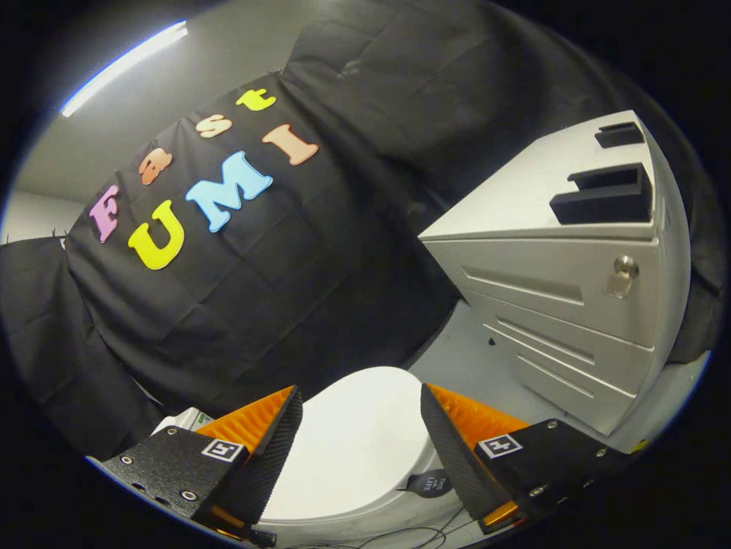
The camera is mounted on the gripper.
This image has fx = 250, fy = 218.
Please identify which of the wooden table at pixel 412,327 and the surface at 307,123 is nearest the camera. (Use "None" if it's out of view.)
None

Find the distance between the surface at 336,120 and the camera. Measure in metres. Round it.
1.05

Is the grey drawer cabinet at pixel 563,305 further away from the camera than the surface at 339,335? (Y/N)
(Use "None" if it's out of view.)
N

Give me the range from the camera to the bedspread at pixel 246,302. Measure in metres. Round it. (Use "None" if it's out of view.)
None

